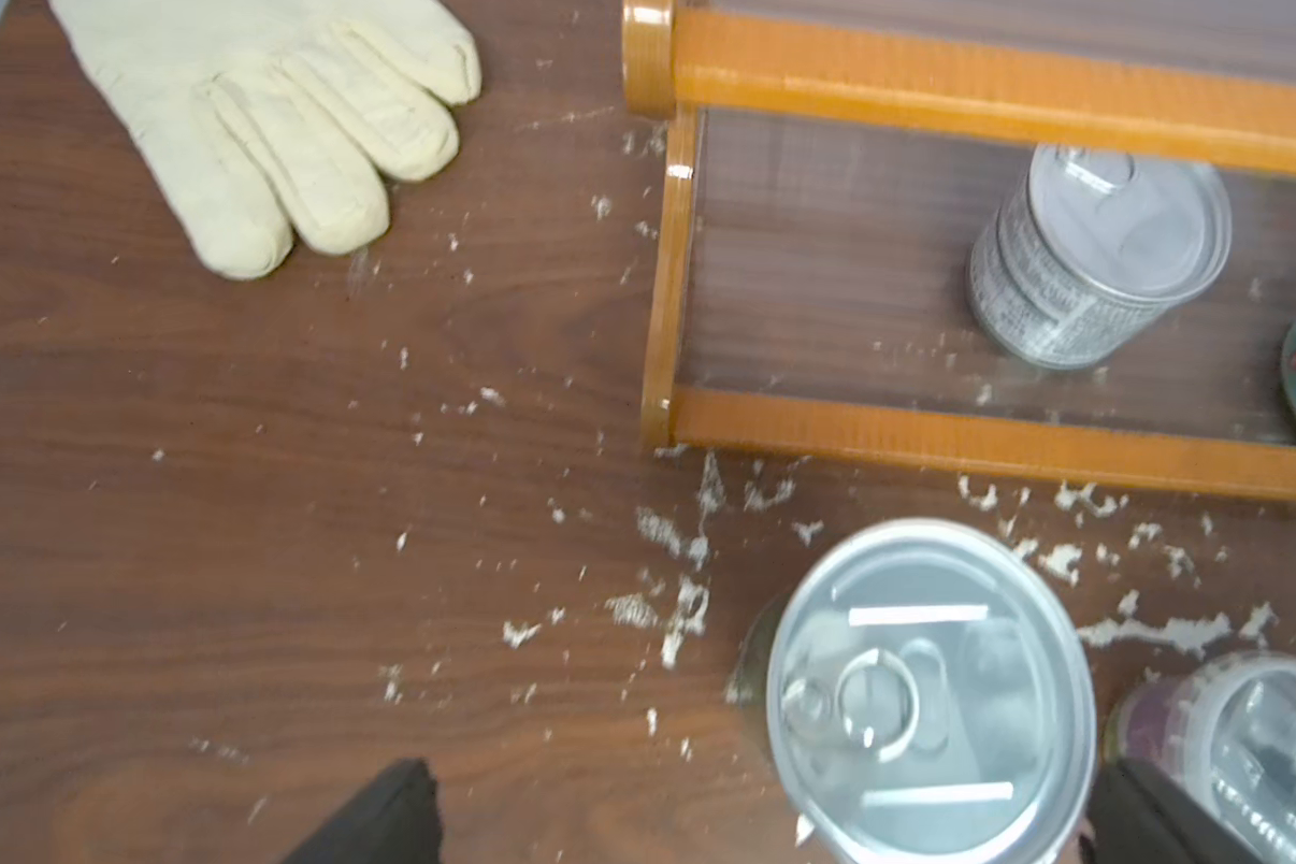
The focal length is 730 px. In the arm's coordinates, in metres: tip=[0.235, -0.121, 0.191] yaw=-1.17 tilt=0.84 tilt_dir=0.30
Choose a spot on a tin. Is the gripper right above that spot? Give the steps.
Tin: pixel (930, 710)
Spot straight below the gripper: (699, 721)
Error right in the image ≈ 0.047 m
Error up in the image ≈ 0.007 m
Image right, in the arm's axes = (cos(yaw), sin(yaw)) = (cos(-1.17), sin(-1.17)) = (0.390, -0.921)
Image up, in the arm's axes = (-sin(yaw), cos(yaw)) = (0.921, 0.390)
Move = error right * image right + error up * image up = 0.047 * (0.390, -0.921) + 0.007 * (0.921, 0.390) = (0.025, -0.041) m
Goal = tip + move = (0.235, -0.121) + (0.025, -0.041) = (0.260, -0.162) m
Length of the move = sqrt(0.025^2 + (-0.041)^2) = 0.048 m
Lined up (within 0.02 m)? 0.048 >= 0.02, so no
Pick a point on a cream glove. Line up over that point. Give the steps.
Cream glove: pixel (263, 48)
Spot straight below the gripper: (699, 721)
Error right in the image ≈ -0.199 m
Error up in the image ≈ 0.256 m
Image right, in the arm's axes = (cos(yaw), sin(yaw)) = (cos(-1.17), sin(-1.17)) = (0.390, -0.921)
Image up, in the arm's axes = (-sin(yaw), cos(yaw)) = (0.921, 0.390)
Move = error right * image right + error up * image up = -0.199 * (0.390, -0.921) + 0.256 * (0.921, 0.390) = (0.158, 0.283) m
Goal = tip + move = (0.235, -0.121) + (0.158, 0.283) = (0.393, 0.162) m
Length of the move = sqrt(0.158^2 + 0.283^2) = 0.324 m
Lined up before moving (within 0.02 m)? 0.324 >= 0.02, so no
